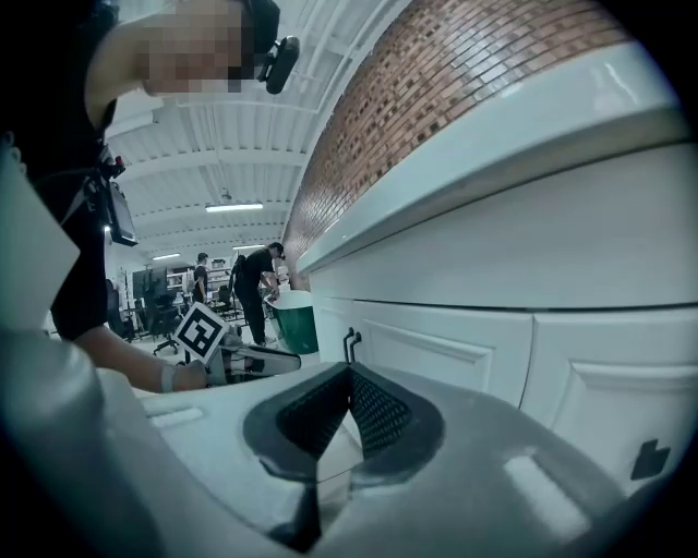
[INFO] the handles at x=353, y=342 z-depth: 32.0 cm
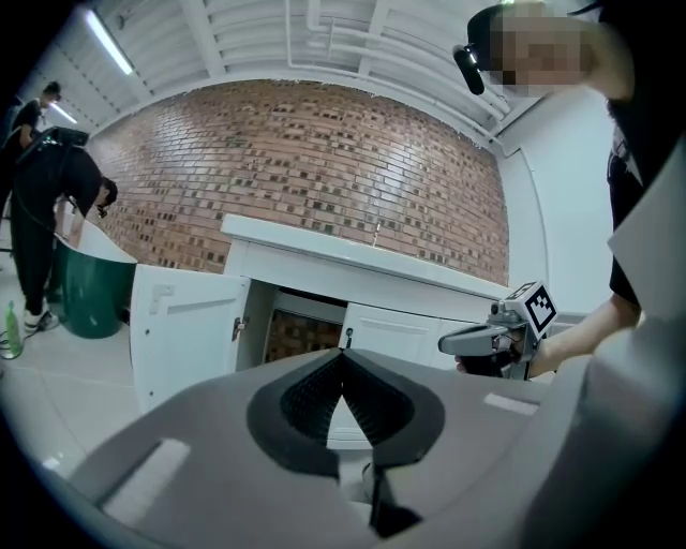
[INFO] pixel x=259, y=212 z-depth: 84.3 cm
